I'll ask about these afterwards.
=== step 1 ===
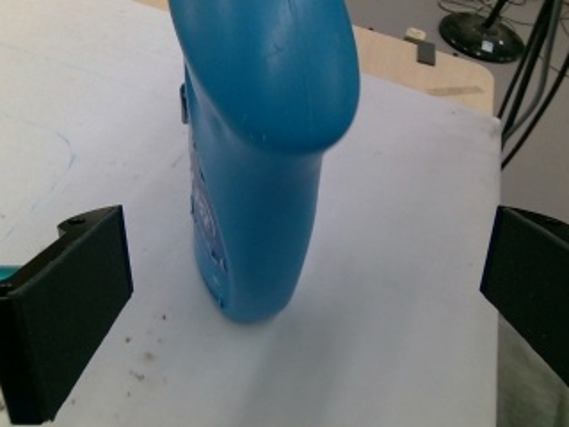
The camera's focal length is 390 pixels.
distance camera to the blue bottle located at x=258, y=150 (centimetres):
10.8
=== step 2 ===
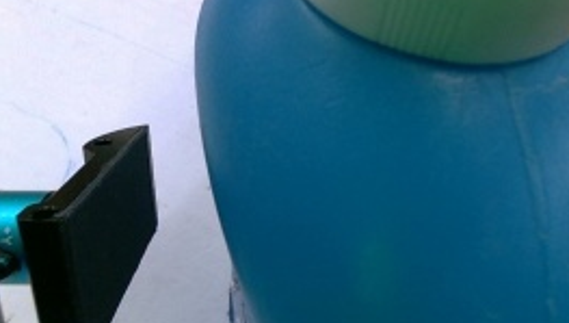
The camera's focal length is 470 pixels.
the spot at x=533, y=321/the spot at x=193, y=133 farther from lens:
spot at x=193, y=133
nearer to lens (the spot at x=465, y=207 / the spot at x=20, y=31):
spot at x=465, y=207
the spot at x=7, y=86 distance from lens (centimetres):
26.4
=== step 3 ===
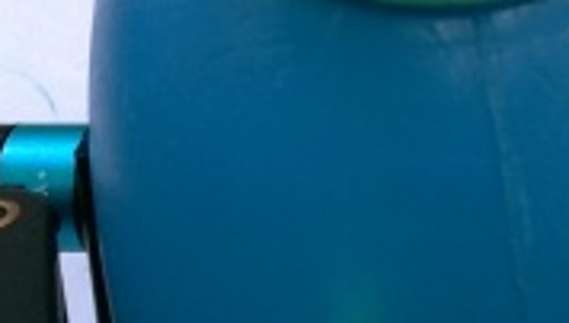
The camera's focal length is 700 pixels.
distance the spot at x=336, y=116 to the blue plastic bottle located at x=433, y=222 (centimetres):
1.3
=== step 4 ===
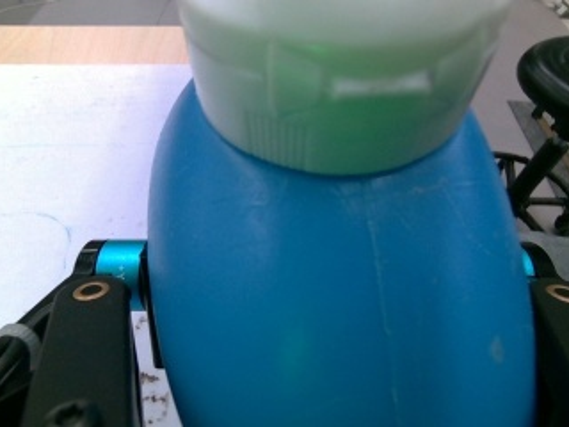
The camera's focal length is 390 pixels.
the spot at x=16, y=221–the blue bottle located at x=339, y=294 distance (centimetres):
28.5
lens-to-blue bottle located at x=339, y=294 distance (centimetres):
6.4
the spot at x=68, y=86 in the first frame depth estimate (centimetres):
31.4
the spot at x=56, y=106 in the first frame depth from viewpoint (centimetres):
30.0
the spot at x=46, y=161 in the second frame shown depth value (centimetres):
23.7
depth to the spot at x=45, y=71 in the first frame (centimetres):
32.1
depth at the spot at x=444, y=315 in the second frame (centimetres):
6.2
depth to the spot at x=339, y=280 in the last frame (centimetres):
6.4
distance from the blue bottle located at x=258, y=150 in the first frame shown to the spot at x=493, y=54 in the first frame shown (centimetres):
175.8
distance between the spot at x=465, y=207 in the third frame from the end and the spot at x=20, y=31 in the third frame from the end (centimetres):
30.8
